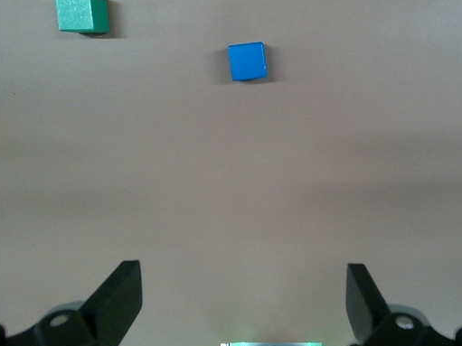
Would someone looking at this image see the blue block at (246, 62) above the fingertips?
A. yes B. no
A
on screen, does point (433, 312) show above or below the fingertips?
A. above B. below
B
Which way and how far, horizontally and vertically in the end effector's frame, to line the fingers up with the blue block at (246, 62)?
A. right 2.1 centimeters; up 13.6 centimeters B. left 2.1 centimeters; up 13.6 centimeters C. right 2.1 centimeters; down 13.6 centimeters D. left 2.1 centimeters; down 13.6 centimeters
B
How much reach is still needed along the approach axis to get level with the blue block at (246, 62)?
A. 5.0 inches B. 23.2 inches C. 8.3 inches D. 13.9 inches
D
